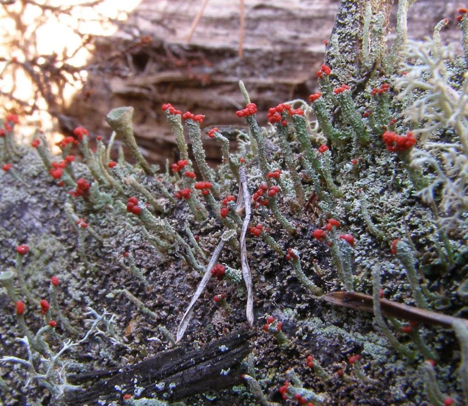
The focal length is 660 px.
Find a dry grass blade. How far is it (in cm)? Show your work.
Location: (244, 249)
Edges: (242, 166), (251, 325)
Size in the image = √((251 - 242)² + (325 - 166)²) = 159 px
Actual size ≈ 3.0 cm
Distance from the camera = focal length × actual size / size in the image = 660 × 3.0 / 159 = 12.5 cm
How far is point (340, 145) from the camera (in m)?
0.136
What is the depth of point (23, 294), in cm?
14.1
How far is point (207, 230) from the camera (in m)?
0.137
